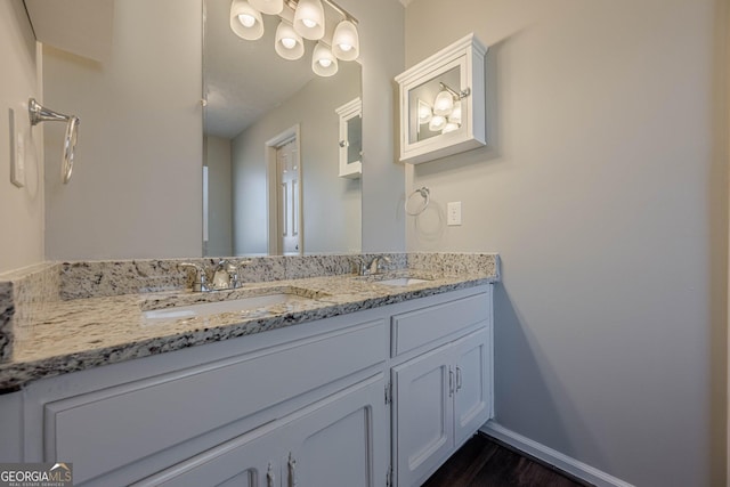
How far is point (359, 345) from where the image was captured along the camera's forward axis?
84 centimetres

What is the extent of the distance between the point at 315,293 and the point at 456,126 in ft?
3.37

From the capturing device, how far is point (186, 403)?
537 mm

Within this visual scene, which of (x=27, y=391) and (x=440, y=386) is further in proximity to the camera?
(x=440, y=386)

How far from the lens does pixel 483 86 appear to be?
146cm

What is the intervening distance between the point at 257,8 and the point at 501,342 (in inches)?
69.7

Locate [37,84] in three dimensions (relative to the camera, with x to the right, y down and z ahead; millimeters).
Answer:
(-889, -430, 827)

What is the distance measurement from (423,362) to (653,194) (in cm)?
97

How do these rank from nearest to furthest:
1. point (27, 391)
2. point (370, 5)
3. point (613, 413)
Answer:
1. point (27, 391)
2. point (613, 413)
3. point (370, 5)

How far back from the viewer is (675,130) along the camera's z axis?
997 mm

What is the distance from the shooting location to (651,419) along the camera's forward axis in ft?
3.45

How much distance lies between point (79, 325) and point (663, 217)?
1.62m

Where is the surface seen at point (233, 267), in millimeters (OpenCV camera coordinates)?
(-468, 85, 1083)

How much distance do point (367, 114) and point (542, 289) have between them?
4.02ft

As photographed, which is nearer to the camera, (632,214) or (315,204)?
(632,214)

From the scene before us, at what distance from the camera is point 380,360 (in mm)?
902

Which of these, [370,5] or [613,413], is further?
[370,5]

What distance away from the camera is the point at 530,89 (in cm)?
133

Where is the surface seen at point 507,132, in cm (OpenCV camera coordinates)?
(65, -51, 140)

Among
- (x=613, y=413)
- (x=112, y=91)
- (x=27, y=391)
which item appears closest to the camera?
(x=27, y=391)

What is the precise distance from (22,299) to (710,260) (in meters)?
1.67

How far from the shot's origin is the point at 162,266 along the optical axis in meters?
1.00

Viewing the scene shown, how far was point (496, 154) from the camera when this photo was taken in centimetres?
143
